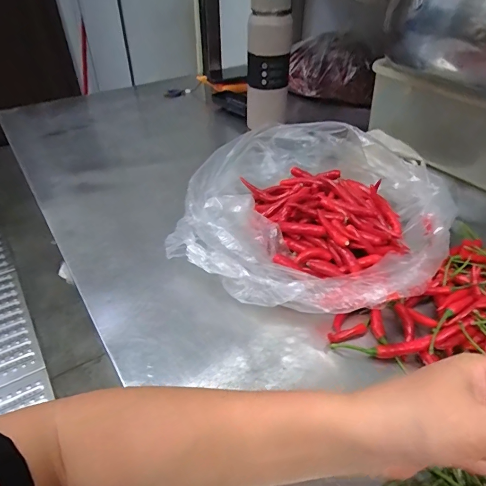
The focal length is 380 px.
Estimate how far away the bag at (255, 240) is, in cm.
42.9
